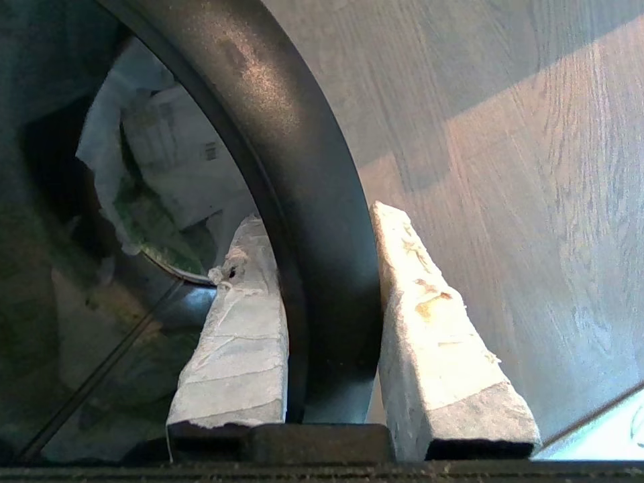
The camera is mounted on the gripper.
Question: Is pixel column 539, row 162 in front of pixel column 573, row 419, as seen from the camera? (Y/N)
Answer: Y

Question: From where this photo was taken, how far away is pixel column 587, row 207?
Answer: 0.894 m

Question: please estimate depth for pixel column 522, row 280
Answer: 0.894 m

Question: depth of pixel column 545, row 251
Answer: 0.891 m

Question: How far does the camera sit from pixel column 394, row 175?
Answer: 0.744 m

Question: distance from camera to pixel column 630, row 117?
Answer: 0.855 m

Question: Determine the distance from pixel column 587, row 207 to pixel column 522, row 280.
Answer: 0.191 m

